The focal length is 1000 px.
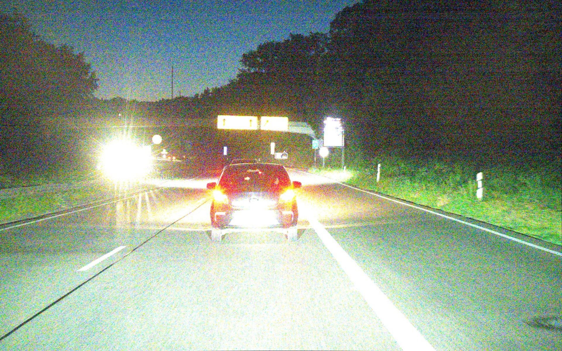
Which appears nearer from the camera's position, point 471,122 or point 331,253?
point 331,253

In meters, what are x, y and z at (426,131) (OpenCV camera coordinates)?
(8.43, -2.30, 57.32)

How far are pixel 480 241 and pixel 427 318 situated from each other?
30.2 ft

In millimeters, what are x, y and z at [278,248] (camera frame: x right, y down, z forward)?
(-15, 1316, 17335)

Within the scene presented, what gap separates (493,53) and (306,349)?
3138 cm

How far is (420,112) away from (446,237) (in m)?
40.3

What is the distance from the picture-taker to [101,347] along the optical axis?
324 inches

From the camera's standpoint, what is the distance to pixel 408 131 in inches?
2515

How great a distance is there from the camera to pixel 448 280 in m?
12.7

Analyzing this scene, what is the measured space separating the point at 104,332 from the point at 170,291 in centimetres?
287

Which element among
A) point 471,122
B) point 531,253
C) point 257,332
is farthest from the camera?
point 471,122

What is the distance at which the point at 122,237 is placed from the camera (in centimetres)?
2026

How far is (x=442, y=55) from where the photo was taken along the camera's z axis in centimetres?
4484

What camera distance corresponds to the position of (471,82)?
122 ft

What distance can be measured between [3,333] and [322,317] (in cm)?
298

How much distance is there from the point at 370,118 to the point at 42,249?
53.5m

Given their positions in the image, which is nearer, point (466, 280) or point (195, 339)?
point (195, 339)

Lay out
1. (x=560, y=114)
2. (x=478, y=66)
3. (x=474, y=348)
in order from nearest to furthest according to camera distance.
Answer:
(x=474, y=348) < (x=560, y=114) < (x=478, y=66)

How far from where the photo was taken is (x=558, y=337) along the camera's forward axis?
27.8 ft

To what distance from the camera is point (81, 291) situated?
11.7m

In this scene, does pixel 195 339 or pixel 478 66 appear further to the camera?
pixel 478 66

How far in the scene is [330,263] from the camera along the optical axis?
1488 centimetres

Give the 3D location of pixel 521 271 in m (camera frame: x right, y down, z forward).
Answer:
(3.36, 1.36, 13.89)
